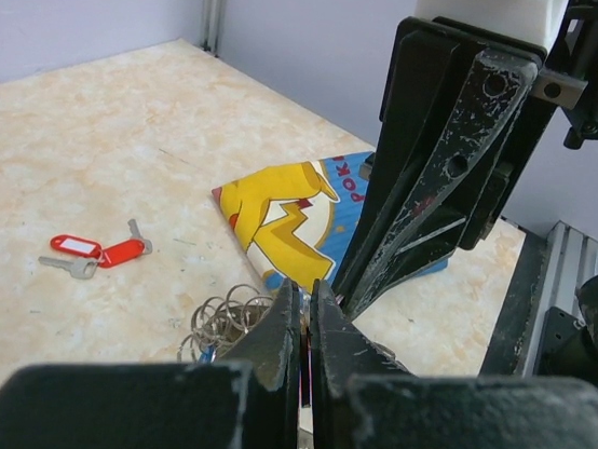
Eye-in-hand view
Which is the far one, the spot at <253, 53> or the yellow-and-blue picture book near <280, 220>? The spot at <253, 53>
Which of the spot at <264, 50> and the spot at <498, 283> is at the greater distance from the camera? The spot at <264, 50>
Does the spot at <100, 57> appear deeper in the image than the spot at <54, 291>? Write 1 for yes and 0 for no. 1
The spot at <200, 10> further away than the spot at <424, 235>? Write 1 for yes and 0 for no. 1
